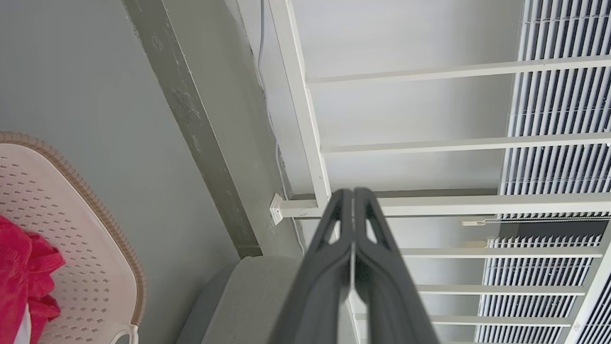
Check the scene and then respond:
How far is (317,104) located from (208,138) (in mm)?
411

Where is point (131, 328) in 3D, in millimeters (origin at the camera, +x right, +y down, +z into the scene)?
(-217, 197, 451)

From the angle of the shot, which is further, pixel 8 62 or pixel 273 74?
pixel 273 74

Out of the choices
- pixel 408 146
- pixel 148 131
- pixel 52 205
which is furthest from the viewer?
pixel 408 146

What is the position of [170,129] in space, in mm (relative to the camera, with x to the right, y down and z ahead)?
(-279, -89, 760)

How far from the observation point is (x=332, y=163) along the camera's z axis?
117.0cm

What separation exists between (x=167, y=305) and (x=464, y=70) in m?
0.778

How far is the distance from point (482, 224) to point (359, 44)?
658mm

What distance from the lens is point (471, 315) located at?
1.248 m

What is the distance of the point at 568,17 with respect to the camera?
2.349ft

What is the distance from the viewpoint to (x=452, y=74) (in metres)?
0.728

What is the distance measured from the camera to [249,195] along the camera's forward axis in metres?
0.932

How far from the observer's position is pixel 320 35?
990 mm

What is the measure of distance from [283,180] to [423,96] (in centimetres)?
51.0

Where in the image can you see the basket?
[89, 286]

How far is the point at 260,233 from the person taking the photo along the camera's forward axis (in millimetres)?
979

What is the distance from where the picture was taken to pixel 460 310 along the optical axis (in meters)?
1.246

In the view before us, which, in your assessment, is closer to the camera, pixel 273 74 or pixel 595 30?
pixel 595 30
